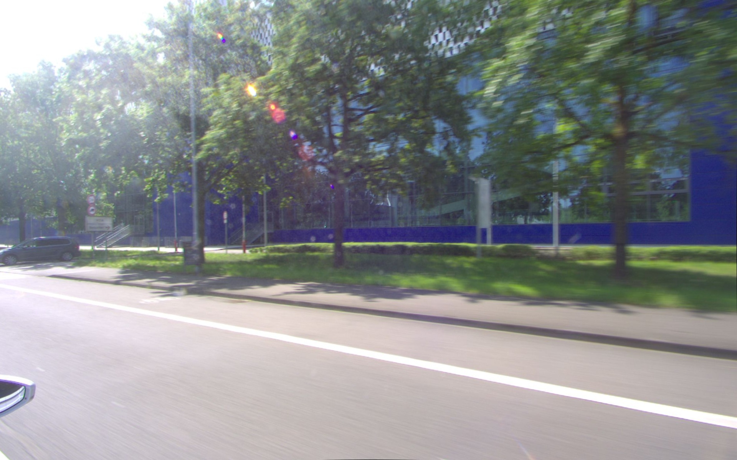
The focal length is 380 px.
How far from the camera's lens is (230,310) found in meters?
8.16

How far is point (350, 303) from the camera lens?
819 centimetres

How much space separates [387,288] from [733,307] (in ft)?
22.4

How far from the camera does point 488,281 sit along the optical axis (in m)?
10.8

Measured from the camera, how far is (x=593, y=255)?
16977 millimetres

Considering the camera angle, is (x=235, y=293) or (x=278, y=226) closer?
(x=235, y=293)

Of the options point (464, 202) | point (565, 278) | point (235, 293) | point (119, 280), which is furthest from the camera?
point (464, 202)

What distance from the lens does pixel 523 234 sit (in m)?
31.8

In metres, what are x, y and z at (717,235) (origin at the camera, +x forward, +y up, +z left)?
(25.20, 0.13, -23.28)

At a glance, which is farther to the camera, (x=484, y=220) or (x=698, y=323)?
(x=484, y=220)

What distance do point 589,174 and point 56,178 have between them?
37504 millimetres

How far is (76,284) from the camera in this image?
13.5m

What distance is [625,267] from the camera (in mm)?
10557

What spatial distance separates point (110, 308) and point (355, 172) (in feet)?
35.2

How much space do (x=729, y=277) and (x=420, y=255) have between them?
40.9 ft

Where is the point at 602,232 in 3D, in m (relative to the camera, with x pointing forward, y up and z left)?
(28.73, 0.33, -17.82)

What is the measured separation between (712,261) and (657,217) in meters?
14.4

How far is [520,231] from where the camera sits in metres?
31.9

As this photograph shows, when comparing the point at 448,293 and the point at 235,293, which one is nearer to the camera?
the point at 448,293

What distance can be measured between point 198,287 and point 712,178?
3190 cm

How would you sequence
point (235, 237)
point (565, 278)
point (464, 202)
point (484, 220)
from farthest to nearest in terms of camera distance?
point (464, 202), point (235, 237), point (484, 220), point (565, 278)

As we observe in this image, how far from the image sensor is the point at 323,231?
143 ft

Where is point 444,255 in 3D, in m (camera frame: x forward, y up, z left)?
(20.54, -0.99, -4.14)
